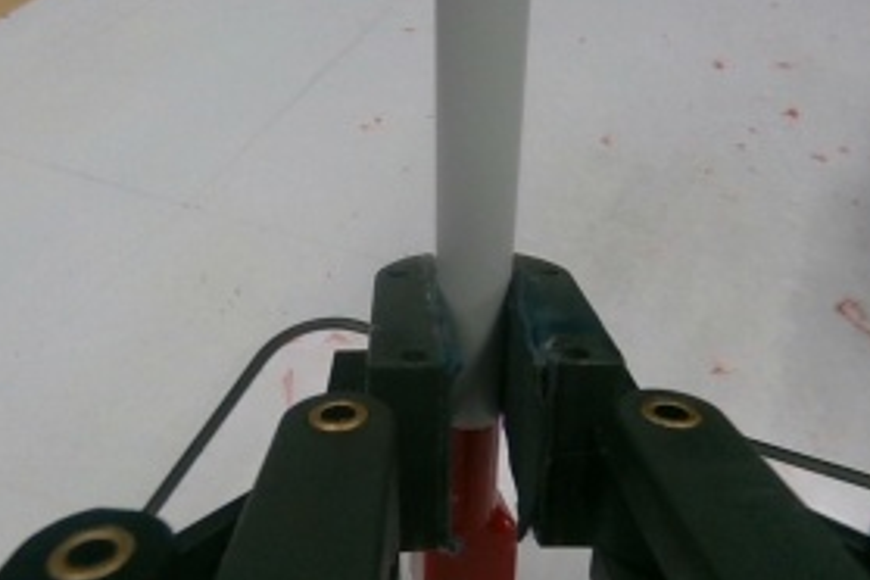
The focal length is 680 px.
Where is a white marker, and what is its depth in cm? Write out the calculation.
Position in the image: (478, 101)
Opposite edges: (438, 205), (516, 205)
Size in pixels = 516 - 438 = 78 px
Real size ≈ 1.0 cm
Distance = focal length * real size / size in pixels = 680 * 1.0 / 78 = 8.7 cm
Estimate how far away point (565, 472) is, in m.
0.084
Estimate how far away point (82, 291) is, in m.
0.184
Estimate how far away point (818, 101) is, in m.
0.248
